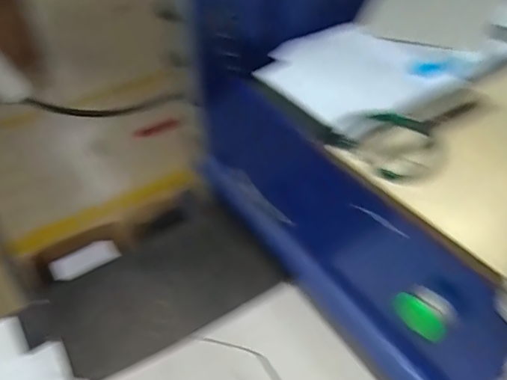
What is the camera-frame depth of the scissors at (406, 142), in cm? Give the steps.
Opposite edges: (335, 145), (481, 104)
Real span parallel to the image plane ≈ 17.5 cm
Apparent span = √((481 - 335)² + (145 - 104)²) = 152 px
Focal length ≈ 460 px
Depth = focal length × real span / apparent span = 460 × 17.5 / 152 = 53.0 cm
